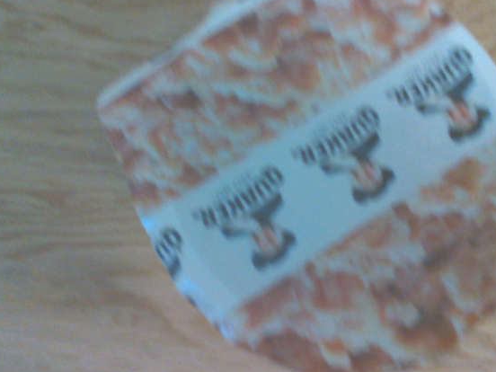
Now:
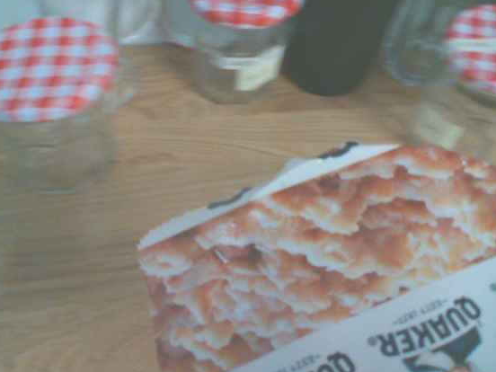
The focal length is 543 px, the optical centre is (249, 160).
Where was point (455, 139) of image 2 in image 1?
out of view
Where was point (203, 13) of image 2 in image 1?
out of view
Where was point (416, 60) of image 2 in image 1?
out of view
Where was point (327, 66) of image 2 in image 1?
out of view
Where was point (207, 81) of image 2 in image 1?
out of view
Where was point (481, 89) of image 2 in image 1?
out of view
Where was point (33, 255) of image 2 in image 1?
out of view
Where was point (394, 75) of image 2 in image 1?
out of view
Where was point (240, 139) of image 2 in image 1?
out of view
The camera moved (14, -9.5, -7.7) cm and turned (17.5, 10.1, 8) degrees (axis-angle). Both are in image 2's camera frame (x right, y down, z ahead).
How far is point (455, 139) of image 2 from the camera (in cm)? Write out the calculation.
Same point in image 1: out of view, so can't triangulate
Depth ≈ 38.3 cm
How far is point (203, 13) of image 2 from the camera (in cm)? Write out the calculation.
Same point in image 1: out of view, so can't triangulate
Depth ≈ 35.8 cm
